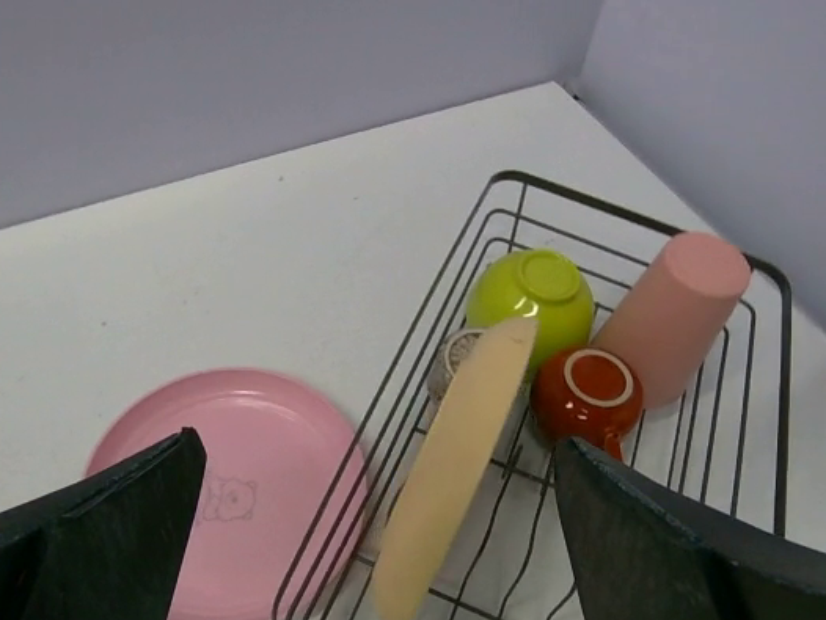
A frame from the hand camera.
Q: Before grasping the pink plate located at (x=223, y=514), does the gripper need to go left? True or false?
A: true
Q: Along the gripper's forward direction, how far do the fingertips have left to the pink plate located at (x=223, y=514) (inches)? Just the number.
A: 4.9
